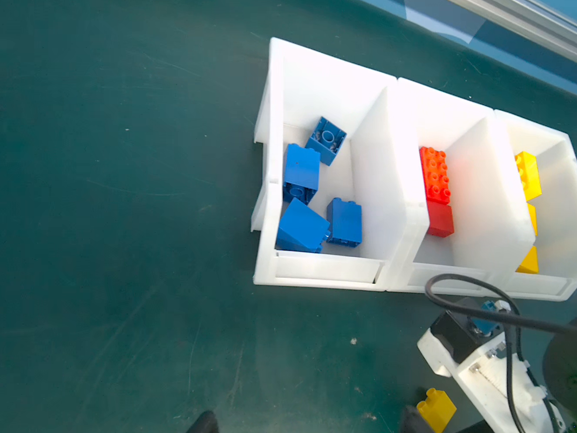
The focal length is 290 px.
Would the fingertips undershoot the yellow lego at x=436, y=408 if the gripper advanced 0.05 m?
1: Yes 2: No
1

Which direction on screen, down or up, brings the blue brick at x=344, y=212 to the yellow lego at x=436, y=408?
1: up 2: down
2

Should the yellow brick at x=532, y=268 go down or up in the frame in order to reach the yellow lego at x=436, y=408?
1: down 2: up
1

